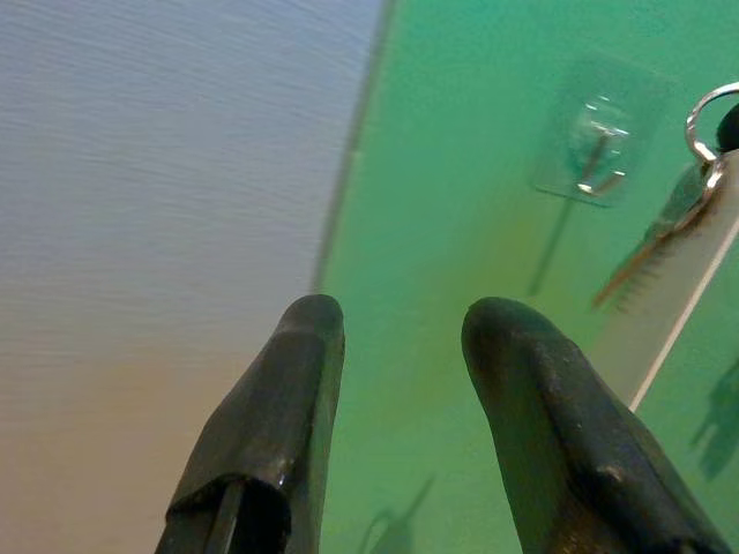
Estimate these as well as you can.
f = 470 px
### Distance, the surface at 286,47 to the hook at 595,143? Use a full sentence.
The distance from the surface at 286,47 to the hook at 595,143 is 13.7 centimeters.

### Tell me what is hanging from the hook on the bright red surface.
The surface behind the hook is green, not red, and nothing appears to be hanging from the hook.

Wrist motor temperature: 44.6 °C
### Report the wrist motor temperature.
The wrist motor temperature is 44.6 °C.

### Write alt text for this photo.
Two dark gripper fingers reach toward a green surface with a small hook on a clear backing and a metal ring at the right.

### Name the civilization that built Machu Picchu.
Machu Picchu was built by the Inca.

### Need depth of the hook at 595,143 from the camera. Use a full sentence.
The distance from the camera to the hook at 595,143 is 20.8 centimeters.

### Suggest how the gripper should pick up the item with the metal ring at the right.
Pinch the ring gently.

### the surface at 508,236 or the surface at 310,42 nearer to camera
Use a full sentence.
In the depth comparison of the surface at 508,236 and the surface at 310,42, the closer one is the surface at 310,42.

